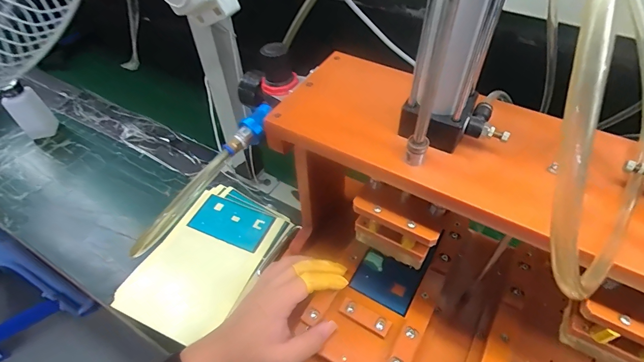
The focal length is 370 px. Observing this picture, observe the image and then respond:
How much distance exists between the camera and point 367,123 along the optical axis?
1.006 feet

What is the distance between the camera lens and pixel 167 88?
4.045ft

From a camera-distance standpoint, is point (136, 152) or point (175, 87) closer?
point (136, 152)

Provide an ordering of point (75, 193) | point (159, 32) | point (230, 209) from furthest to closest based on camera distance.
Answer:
point (159, 32), point (75, 193), point (230, 209)

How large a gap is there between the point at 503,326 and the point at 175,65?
3.695ft

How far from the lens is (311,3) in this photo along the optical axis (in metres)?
0.408

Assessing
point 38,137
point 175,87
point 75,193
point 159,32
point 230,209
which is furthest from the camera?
point 175,87

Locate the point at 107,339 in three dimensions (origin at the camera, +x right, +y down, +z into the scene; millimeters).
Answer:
(-832, 617, 1448)

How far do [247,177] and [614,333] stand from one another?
22.77 inches

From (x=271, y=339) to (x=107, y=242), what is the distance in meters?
0.457

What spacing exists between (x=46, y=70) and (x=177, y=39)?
360 millimetres

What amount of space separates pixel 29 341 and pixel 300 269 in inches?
58.36

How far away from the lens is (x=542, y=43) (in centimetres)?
109.1

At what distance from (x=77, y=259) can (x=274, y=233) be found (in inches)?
13.94

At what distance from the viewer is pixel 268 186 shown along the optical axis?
28.69 inches

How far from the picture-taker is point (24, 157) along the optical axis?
86.9 centimetres

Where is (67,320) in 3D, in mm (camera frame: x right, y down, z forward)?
(-944, 519, 1385)

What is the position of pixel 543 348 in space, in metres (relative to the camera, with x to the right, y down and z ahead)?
(0.223, 0.169, 0.377)

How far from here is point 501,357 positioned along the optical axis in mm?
373

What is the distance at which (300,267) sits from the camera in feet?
1.351

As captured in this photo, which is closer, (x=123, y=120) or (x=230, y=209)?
(x=230, y=209)

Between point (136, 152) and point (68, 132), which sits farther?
point (68, 132)

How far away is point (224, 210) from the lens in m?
0.631
